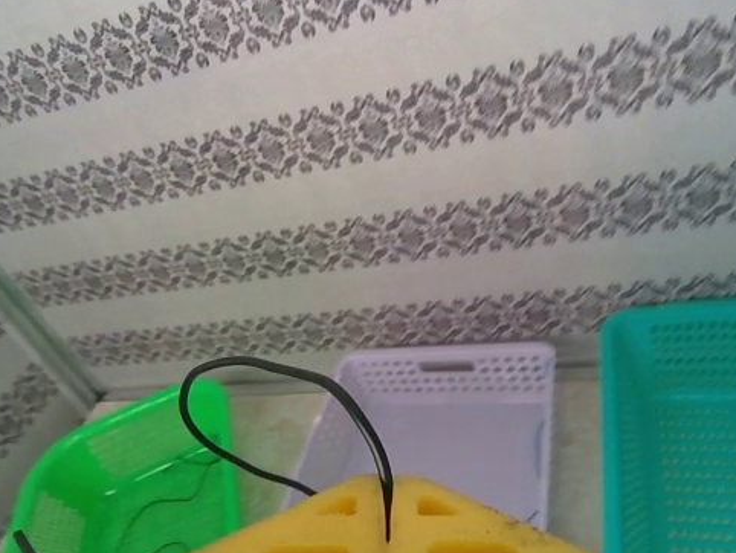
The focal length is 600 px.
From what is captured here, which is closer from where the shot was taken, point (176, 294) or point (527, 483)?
point (527, 483)

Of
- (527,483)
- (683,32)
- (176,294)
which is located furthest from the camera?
(176,294)

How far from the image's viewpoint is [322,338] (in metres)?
0.824

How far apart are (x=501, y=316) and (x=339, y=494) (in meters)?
0.661

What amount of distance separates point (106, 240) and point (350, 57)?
0.435 metres

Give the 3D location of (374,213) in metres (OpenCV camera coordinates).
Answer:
(0.008, -0.070, 0.672)

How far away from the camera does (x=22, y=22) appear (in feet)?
2.049

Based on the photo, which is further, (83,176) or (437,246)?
(83,176)

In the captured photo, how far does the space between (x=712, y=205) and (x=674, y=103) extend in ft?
0.384

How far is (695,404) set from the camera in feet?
2.015

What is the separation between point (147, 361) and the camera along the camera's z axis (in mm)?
955

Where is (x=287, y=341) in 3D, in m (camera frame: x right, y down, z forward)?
(-0.111, 0.091, 0.843)

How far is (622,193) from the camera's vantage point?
0.584 metres

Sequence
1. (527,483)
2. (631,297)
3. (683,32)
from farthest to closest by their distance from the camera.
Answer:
(631,297), (527,483), (683,32)

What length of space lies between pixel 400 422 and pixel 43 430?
0.597 m

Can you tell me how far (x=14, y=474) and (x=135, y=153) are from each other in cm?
54.6

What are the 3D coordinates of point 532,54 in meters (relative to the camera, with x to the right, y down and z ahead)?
(0.144, -0.195, 0.523)

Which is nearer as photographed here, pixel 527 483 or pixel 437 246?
pixel 527 483

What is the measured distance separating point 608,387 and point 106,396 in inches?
32.52

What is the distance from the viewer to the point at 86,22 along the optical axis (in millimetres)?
607

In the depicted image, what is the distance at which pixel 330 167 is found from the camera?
0.648 meters

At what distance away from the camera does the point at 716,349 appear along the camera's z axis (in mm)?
593

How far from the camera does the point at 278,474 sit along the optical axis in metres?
0.737
